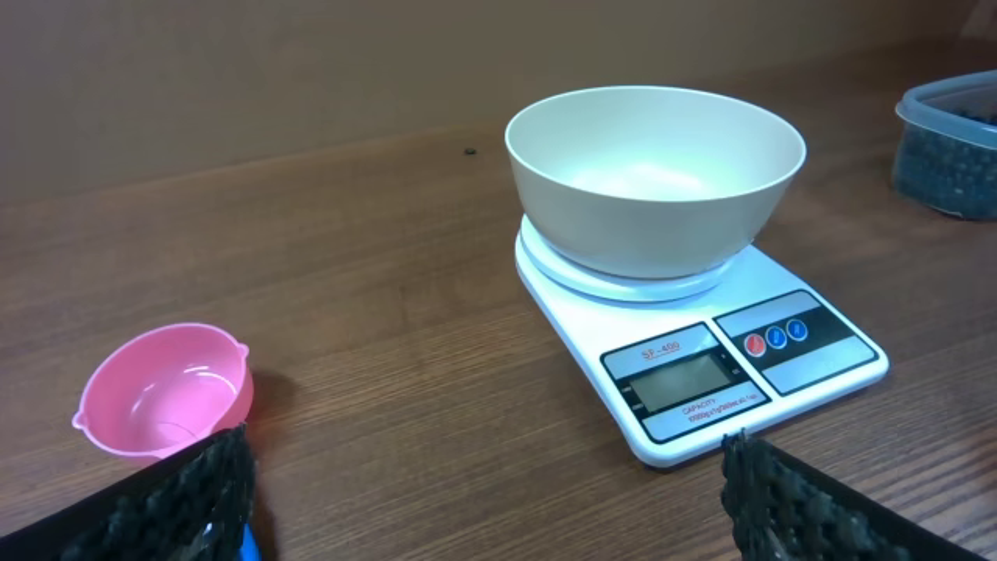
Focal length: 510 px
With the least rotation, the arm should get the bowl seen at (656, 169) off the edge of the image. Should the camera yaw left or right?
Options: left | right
left
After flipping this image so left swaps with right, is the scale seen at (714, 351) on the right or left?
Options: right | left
left
